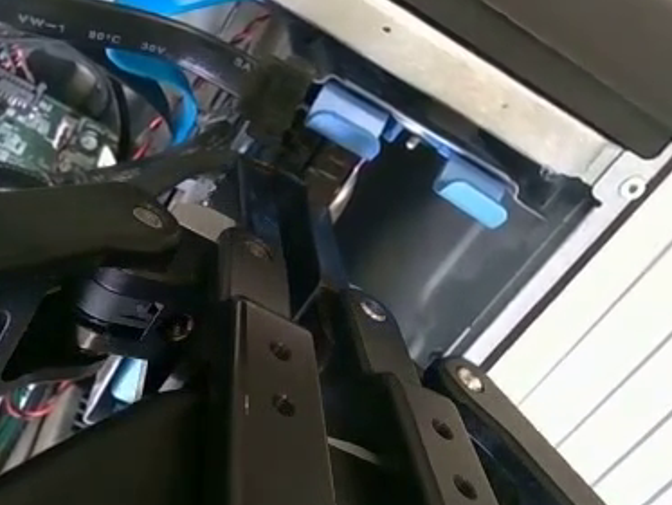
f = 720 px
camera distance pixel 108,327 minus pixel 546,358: -11 in
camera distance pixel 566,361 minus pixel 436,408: 11 in
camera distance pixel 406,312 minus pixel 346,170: 2 in
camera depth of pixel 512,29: 5 in
